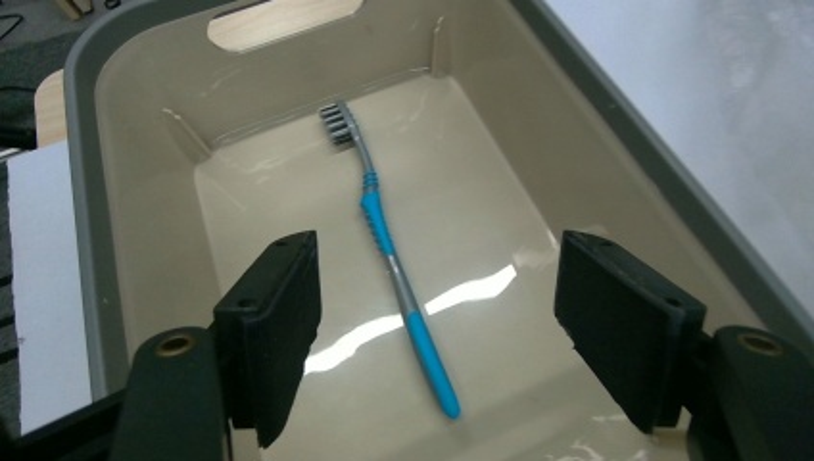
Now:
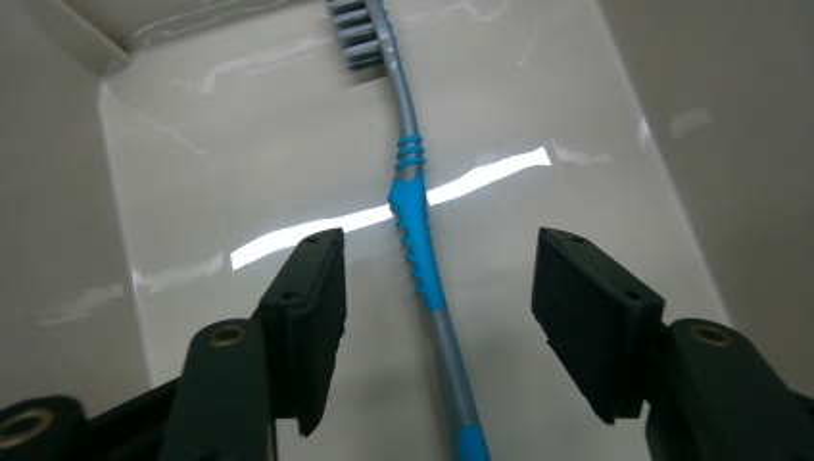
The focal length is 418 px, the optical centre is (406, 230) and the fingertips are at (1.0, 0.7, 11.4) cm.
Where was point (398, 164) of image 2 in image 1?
[364, 186]
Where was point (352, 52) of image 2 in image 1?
[334, 135]
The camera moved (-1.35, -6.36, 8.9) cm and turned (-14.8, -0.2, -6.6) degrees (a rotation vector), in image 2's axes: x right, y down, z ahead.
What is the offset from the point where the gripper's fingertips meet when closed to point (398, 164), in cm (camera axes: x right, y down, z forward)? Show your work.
In image 1: (364, 186)
Lens distortion: small
Corrected for the turn = (364, 186) rotated by (14.8, 0.2, 6.6) degrees = (375, 67)
Disparity in y = 67 - 164 = -97 px
Pixels from centre = 67 - 230 = -163 px
Depth = (focal length * move down - pixels from centre * move ahead) / disparity = (418 * (-6.36) - (-163) * 8.9) / (-97) = (-2658.48 - (-1450.7)) / (-97) = -1207.78 / (-97) = 12.5 cm
Right of the camera = (x - centre x) * depth / focal length = (398 - 406) * 12.5 / 418 = -0.2 cm
Down from the camera = (y - centre y) * depth / focal length = (164 - 230) * 12.5 / 418 = -2.0 cm
Offset = (right, down, depth) - fingertips = (-0.2, -2.0, 12.5) - (1.0, 0.7, 11.4) = (-1.2, -2.7, 1.1) cm
Between the fingers? no
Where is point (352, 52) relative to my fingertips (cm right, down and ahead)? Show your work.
In image 1: (334, 135)
Lens distortion: small
Corrected for the turn = (334, 135) rotated by (14.8, 0.2, 6.6) degrees = (347, 3)
Disparity in y = 3 - 52 = -49 px
Pixels from centre = 3 - 230 = -227 px
Depth = (focal length * move down - pixels from centre * move ahead) / disparity = (418 * (-6.36) - (-227) * 8.9) / (-49) = (-2658.48 - (-2020.3)) / (-49) = -638.18 / (-49) = 13.0 cm
Right of the camera = (x - centre x) * depth / focal length = (352 - 406) * 13.0 / 418 = -1.7 cm
Down from the camera = (y - centre y) * depth / focal length = (52 - 230) * 13.0 / 418 = -5.5 cm
Offset = (right, down, depth) - fingertips = (-1.7, -5.5, 13.0) - (1.0, 0.7, 11.4) = (-2.7, -6.2, 1.6) cm
Between the fingers? no
